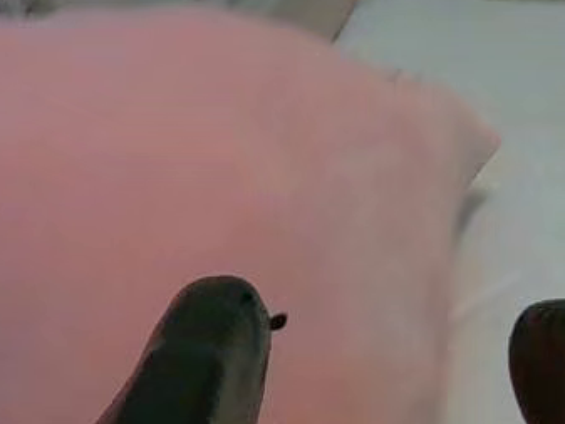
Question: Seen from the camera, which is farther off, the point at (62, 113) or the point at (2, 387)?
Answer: The point at (62, 113), I'd say.

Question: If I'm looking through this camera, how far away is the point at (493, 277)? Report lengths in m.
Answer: Depth: 0.382 metres.

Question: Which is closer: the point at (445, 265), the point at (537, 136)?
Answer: That would be the point at (445, 265).

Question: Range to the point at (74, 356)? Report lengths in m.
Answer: Estimated at 0.159 metres.

